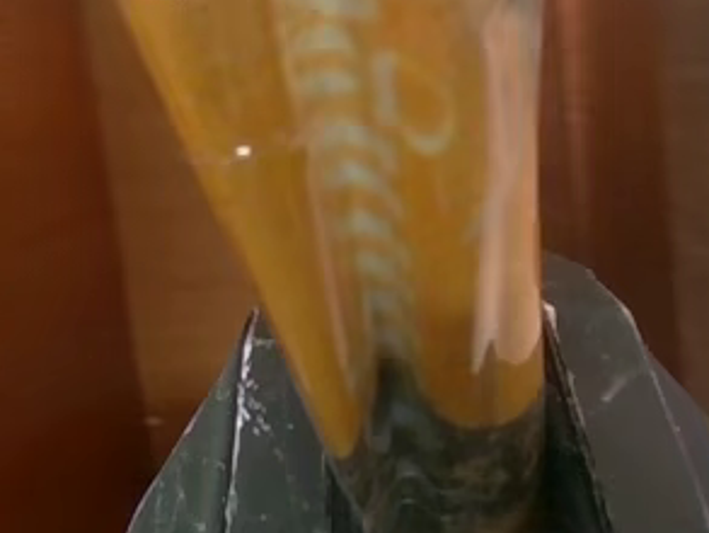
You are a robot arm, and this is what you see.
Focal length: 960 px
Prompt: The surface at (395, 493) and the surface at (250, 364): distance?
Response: 0.6 in

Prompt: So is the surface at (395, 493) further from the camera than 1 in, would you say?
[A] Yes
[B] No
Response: A

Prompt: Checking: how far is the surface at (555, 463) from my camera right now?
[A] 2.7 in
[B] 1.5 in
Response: A

